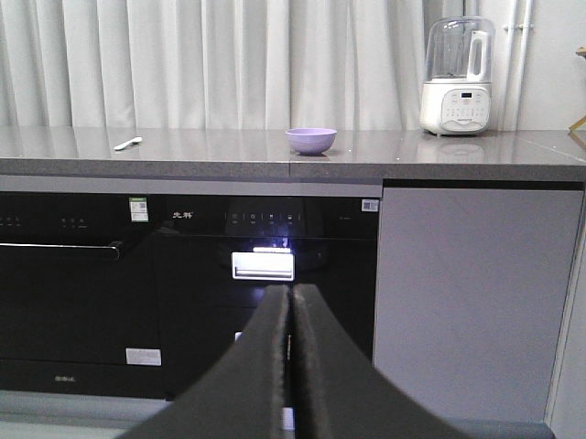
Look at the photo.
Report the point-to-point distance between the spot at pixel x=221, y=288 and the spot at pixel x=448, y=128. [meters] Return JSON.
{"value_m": 0.84}
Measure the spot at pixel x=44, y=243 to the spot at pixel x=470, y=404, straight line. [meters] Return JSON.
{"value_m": 1.22}
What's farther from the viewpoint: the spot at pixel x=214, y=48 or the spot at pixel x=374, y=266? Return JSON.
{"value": "spot at pixel x=214, y=48"}
